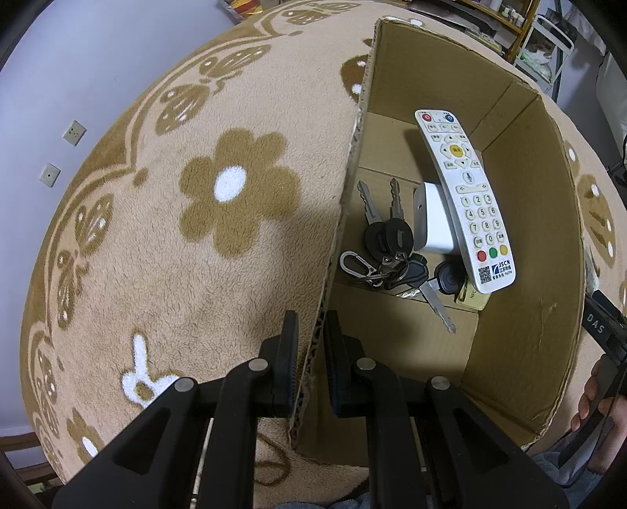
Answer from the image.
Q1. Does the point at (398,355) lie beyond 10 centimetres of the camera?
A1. Yes

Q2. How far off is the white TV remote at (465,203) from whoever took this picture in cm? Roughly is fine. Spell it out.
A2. Fourteen centimetres

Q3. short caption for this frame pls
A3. Remote and keys in a cardboard box

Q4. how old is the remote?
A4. Can't tell the remote's age from the photo.

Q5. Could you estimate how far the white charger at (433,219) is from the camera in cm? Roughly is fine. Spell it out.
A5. Fifteen centimetres

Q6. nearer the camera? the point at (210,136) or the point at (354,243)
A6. The point at (354,243)

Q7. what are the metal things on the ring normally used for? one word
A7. Unlocking

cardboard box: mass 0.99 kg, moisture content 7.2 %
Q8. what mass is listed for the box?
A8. The box's listed mass is 0.99 kg.

